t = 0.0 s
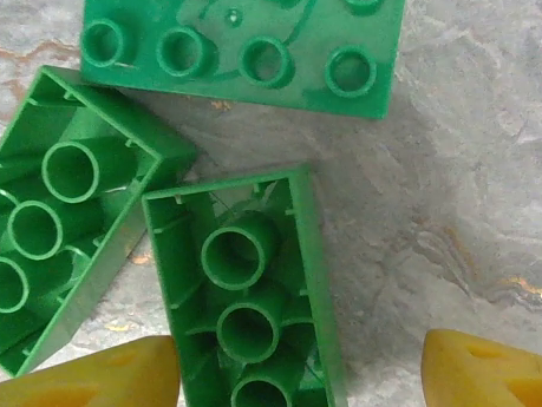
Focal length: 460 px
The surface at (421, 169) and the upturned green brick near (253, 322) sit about 5.2 cm from each other.
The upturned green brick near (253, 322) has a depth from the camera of 10.5 cm.
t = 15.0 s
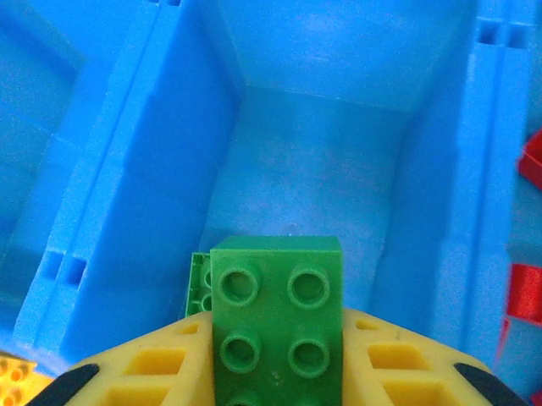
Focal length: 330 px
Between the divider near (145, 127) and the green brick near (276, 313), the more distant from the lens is the divider.
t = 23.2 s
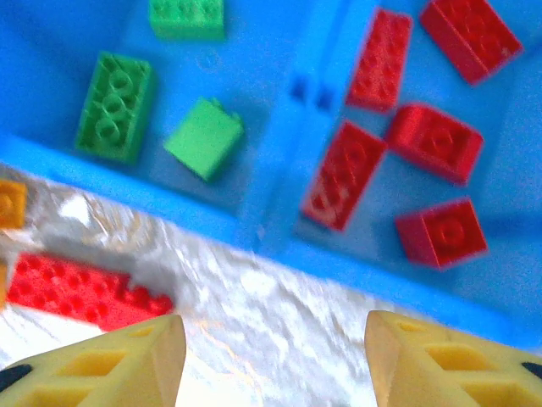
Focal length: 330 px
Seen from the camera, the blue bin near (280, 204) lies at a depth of 13.2 cm.
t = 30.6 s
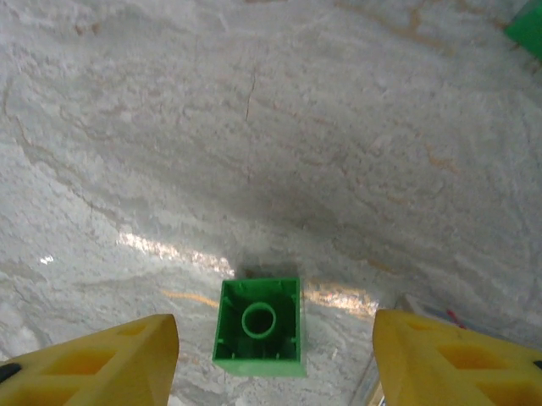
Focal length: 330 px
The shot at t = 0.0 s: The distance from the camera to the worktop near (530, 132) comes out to 9.7 cm.
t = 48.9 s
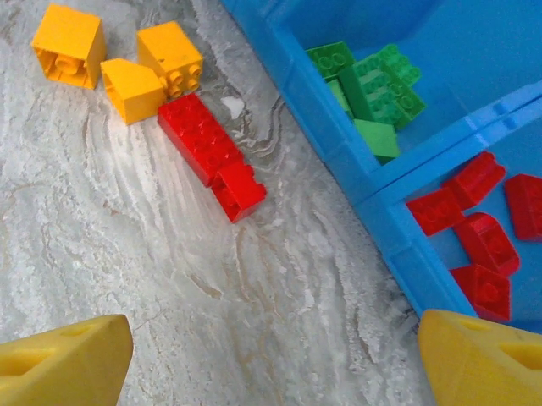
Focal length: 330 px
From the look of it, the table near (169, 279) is 21.3 cm from the camera.
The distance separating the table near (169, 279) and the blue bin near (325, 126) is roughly 15.1 cm.
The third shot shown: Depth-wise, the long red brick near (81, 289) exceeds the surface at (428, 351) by 13.0 cm.
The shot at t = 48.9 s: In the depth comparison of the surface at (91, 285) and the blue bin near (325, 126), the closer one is the surface at (91, 285).
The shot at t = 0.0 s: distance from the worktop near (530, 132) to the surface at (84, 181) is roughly 10.0 cm
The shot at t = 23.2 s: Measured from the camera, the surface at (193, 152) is 19.5 cm away.
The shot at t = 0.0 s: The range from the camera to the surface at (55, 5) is 11.4 cm.
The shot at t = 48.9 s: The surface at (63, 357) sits 6.7 cm from the camera.
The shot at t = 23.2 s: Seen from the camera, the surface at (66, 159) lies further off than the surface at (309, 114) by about 5.1 cm.
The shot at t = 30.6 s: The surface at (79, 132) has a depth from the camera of 14.6 cm.
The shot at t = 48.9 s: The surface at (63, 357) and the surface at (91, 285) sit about 14.7 cm from each other.
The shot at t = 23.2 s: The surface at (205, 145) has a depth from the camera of 19.6 cm.
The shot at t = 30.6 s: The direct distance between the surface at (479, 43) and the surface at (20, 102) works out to 19.2 cm.
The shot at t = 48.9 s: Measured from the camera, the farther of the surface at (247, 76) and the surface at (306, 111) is the surface at (247, 76).
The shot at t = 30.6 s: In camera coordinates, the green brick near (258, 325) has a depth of 13.5 cm.
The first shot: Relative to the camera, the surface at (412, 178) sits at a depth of 10.4 cm.
